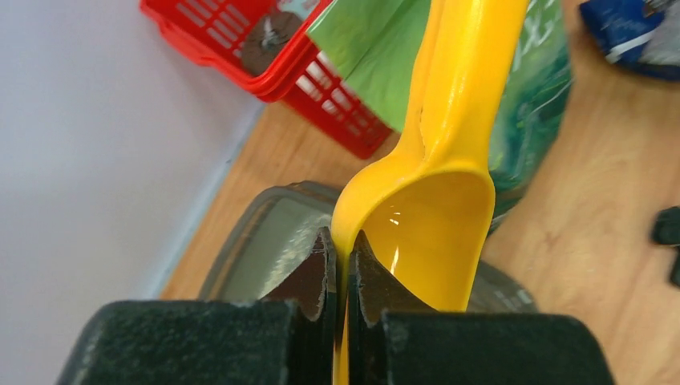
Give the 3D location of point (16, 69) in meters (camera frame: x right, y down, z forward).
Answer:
(-0.376, -0.144, 0.391)

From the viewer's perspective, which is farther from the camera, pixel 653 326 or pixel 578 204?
pixel 578 204

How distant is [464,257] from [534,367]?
11.5 centimetres

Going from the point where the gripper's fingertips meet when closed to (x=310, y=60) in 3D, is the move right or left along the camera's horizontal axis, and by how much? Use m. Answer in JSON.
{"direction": "left", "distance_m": 0.029}

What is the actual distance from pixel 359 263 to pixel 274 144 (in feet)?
1.701

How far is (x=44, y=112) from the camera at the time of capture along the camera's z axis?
1.385ft

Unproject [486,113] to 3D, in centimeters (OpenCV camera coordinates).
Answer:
(4.1, -2.4, 10.2)

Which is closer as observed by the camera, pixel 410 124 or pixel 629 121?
pixel 410 124

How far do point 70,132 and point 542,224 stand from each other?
591 millimetres

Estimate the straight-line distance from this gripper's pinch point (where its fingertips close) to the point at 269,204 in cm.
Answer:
28.6

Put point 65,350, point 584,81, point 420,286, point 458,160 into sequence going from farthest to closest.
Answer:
1. point 65,350
2. point 584,81
3. point 420,286
4. point 458,160

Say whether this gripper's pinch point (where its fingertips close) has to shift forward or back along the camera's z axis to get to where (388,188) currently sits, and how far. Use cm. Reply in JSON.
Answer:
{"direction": "back", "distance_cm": 4.3}

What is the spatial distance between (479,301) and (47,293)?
0.576 m

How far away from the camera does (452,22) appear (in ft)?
0.302

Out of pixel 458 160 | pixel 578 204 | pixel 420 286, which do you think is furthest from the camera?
pixel 578 204

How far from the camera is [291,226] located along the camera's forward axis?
1.626 ft

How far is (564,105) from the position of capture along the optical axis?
320mm

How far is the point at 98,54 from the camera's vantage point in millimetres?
444

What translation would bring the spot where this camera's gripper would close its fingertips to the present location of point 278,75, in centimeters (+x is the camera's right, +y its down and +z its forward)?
(-5.4, -11.6, 13.4)

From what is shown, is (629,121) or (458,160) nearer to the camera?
(458,160)

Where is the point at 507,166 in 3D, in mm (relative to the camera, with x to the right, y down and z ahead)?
(127, -23, 272)

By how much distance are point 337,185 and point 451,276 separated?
0.372 metres

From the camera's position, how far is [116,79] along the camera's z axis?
47.0 cm

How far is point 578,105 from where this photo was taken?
402 millimetres

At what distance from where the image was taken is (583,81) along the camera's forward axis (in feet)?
1.340

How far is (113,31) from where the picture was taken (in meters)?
0.449

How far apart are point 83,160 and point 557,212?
0.601 m
